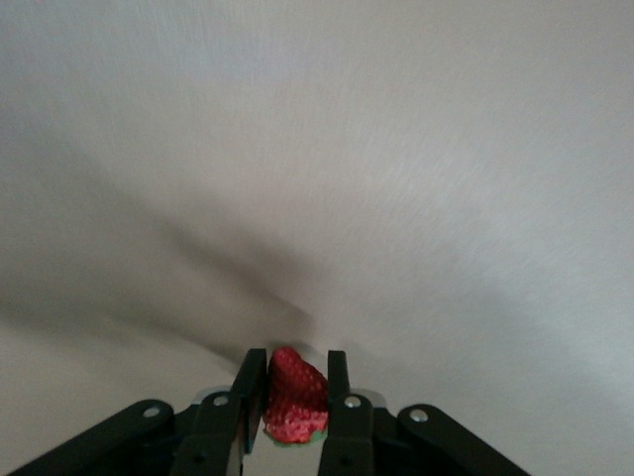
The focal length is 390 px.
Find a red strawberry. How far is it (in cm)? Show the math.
Location: (295, 414)
Opposite edges: (295, 351), (295, 442)
Size in the image = 442 - 351 = 91 px
True size ≈ 3.4 cm
Depth = focal length * true size / size in the image = 390 * 3.4 / 91 = 14.6 cm
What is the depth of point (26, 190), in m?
0.14
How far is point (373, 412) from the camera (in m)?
0.12
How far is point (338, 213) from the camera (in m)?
0.16
